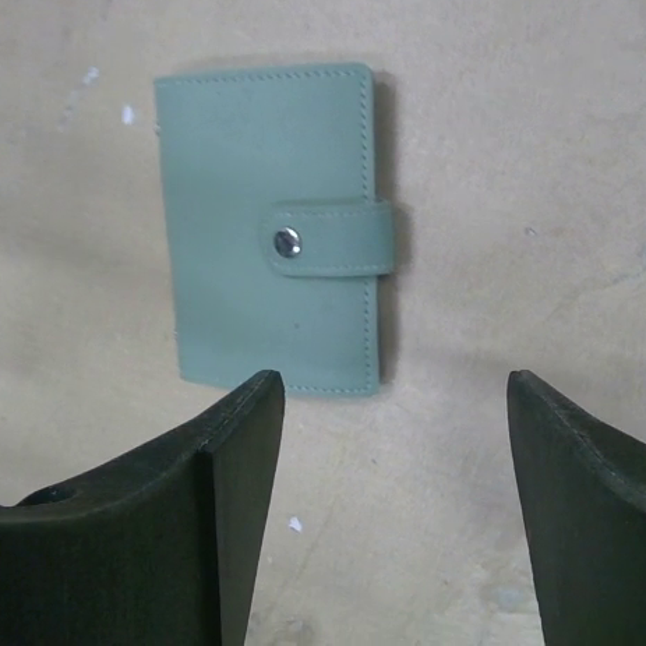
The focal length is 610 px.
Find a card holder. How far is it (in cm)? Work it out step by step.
Pixel: (279, 221)
Edges: (266, 69), (293, 391)
Size in the image = √((293 - 266)² + (391 - 69)²) = 323 px
True size ≈ 10.2 cm
Depth = focal length × true size / size in the image = 610 × 10.2 / 323 = 19.3 cm
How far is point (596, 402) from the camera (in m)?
0.183
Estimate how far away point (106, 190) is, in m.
0.230
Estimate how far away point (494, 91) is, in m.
0.176
